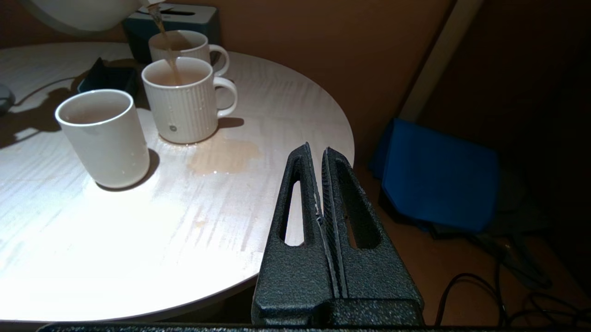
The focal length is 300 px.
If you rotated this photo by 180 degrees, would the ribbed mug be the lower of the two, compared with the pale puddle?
Yes
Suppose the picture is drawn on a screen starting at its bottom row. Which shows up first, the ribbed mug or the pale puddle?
The pale puddle
